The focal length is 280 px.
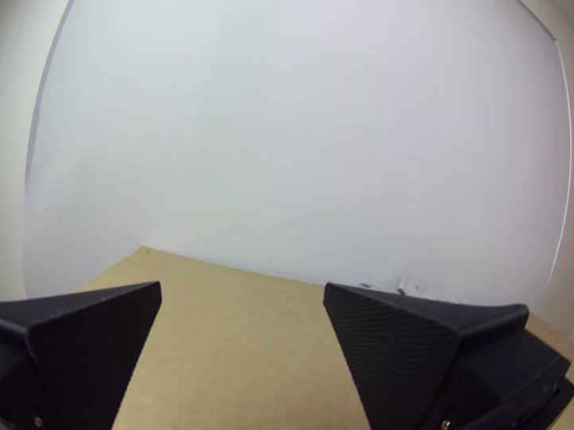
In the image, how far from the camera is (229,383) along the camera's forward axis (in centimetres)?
23.9

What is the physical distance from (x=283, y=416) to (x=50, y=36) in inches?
39.64

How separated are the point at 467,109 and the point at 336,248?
518 millimetres

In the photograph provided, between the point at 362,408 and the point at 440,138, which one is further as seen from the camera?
the point at 440,138

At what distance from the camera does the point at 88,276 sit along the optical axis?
1.776 feet

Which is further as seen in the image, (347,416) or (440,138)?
(440,138)

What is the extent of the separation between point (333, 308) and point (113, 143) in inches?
23.57

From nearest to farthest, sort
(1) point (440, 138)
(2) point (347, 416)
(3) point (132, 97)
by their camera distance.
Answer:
(2) point (347, 416) → (3) point (132, 97) → (1) point (440, 138)

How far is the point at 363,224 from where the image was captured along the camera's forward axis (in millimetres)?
590

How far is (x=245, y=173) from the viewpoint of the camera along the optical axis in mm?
547

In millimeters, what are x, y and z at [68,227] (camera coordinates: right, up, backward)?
(-530, -30, -519)

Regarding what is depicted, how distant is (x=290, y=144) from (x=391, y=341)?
1.684 feet

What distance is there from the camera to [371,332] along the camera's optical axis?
7.7cm

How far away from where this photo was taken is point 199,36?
495mm

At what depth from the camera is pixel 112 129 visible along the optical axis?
0.503 meters

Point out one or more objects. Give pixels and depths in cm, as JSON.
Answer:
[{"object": "t-shirt", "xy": [407, 287], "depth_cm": 61.8}]

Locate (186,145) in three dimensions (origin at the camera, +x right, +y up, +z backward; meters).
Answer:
(-0.201, 0.145, -0.526)

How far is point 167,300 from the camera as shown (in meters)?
0.364
